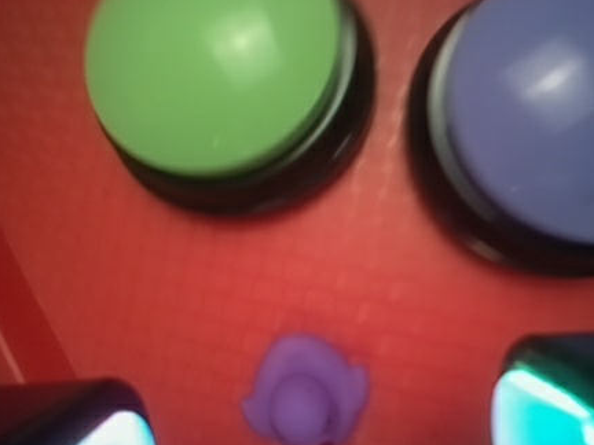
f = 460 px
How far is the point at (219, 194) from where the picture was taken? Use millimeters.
130

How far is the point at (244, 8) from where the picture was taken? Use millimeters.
119

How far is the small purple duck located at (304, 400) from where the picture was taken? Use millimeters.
115

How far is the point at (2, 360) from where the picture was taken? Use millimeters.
139

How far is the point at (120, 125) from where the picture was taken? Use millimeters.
124

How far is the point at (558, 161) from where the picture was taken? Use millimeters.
100

